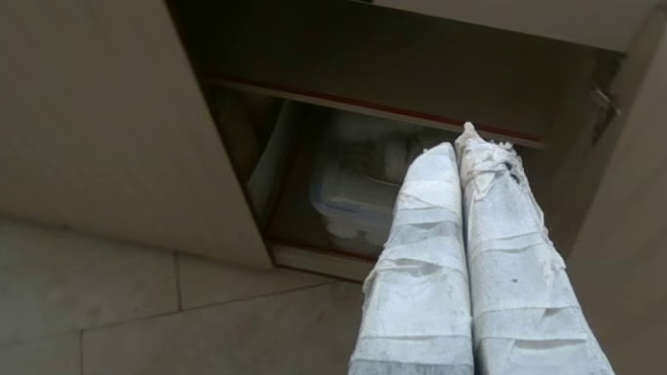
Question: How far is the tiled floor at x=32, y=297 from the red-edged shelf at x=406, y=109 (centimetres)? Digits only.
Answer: 89.5

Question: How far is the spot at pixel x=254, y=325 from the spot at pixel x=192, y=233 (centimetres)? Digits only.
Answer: 24.3

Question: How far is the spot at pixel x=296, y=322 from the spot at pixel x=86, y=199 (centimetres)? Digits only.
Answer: 44.4

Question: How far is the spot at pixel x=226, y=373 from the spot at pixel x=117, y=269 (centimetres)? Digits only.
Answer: 31.8

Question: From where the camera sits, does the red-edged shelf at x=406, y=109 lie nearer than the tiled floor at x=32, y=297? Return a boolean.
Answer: True

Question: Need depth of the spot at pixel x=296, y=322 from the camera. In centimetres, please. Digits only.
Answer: 124.0

